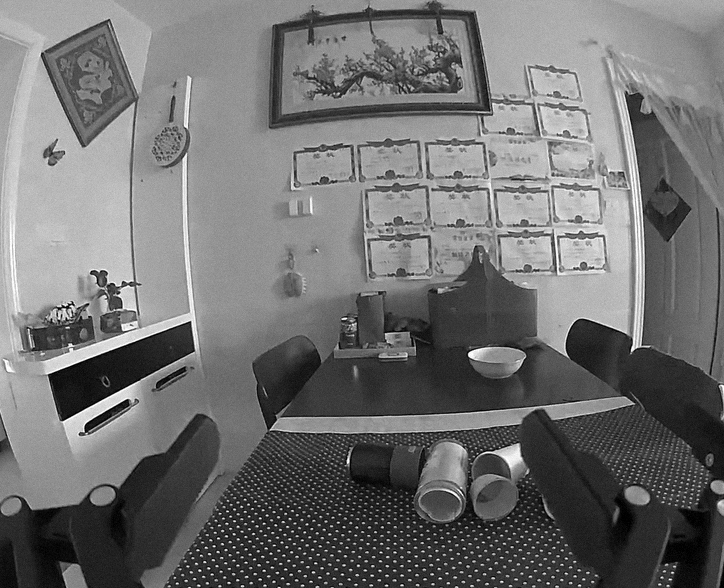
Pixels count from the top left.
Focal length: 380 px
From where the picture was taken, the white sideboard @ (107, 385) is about 1.1 m away.
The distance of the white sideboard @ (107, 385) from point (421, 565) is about 1.2 m.
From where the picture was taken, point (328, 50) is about 1.5 m away.
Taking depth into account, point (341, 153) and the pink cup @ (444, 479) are 1.4 m apart.
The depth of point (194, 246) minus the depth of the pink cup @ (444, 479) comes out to 1.2 m.
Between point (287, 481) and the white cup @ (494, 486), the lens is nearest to the white cup @ (494, 486).
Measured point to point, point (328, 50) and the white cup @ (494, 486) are 1.8 m apart.
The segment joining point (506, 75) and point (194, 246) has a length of 1.7 m.
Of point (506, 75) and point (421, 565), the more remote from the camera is point (506, 75).
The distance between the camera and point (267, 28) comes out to 1.5 m.
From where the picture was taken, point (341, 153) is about 1.6 m away.
